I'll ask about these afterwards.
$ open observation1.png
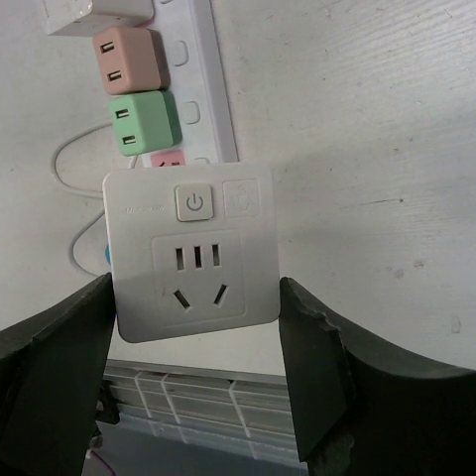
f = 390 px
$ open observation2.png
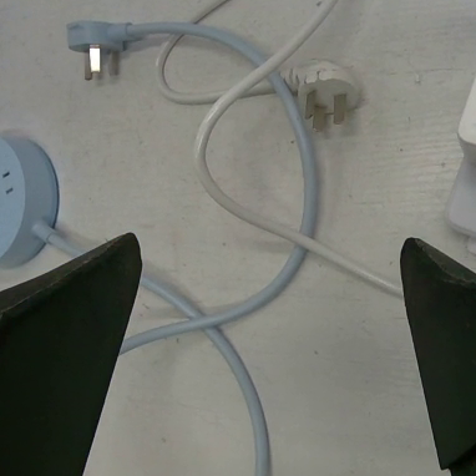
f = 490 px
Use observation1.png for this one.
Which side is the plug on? left
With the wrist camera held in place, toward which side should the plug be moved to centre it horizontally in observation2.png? left
